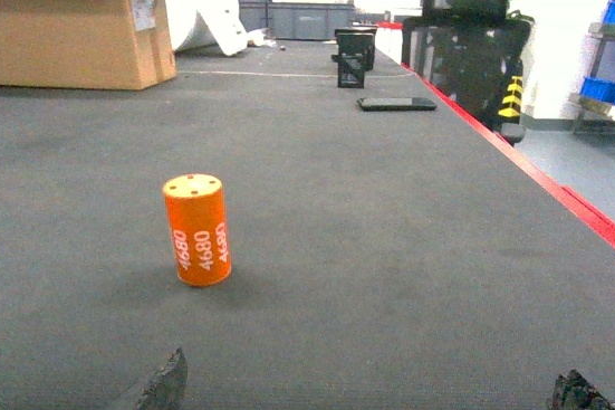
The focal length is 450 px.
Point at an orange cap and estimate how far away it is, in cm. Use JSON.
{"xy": [199, 230], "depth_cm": 34.2}
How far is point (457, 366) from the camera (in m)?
0.298
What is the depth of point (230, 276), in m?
0.384
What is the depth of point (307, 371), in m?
0.293
